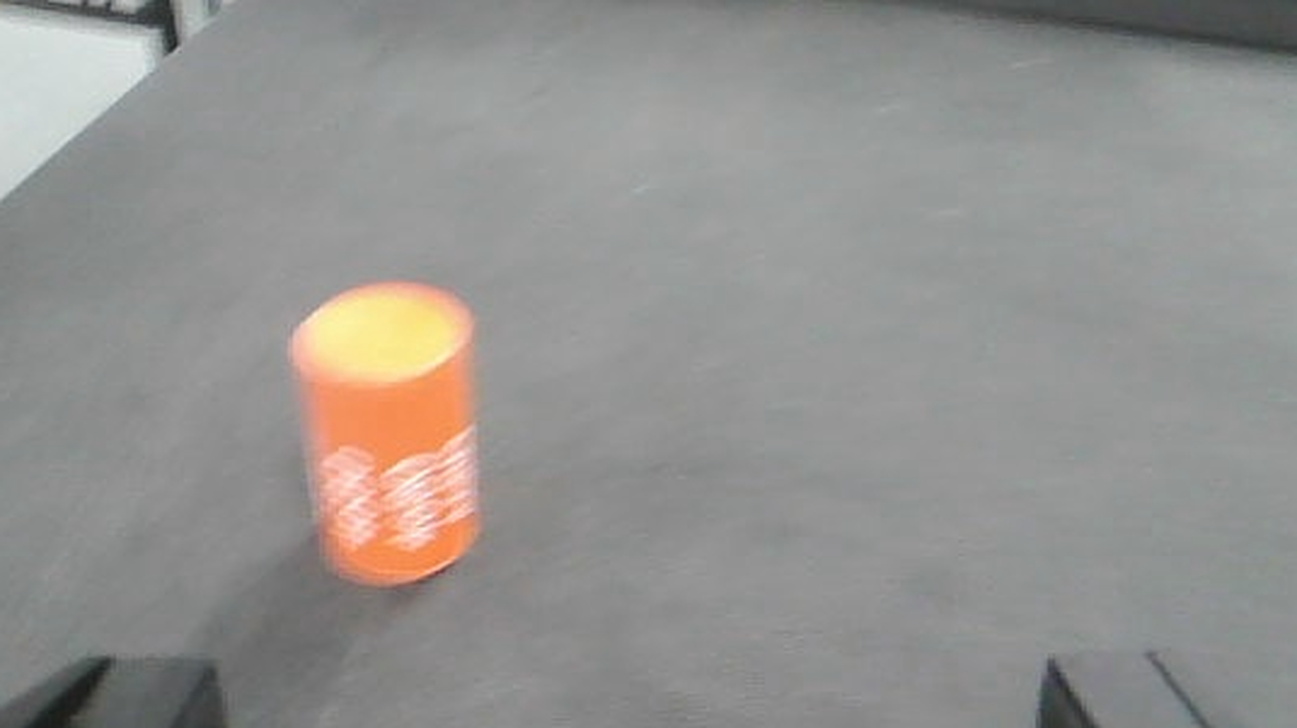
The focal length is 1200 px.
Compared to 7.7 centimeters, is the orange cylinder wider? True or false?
False.
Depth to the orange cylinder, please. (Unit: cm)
Its depth is about 32.3 centimeters.
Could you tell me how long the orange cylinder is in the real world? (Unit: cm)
Somewhere around 8.9 centimeters.
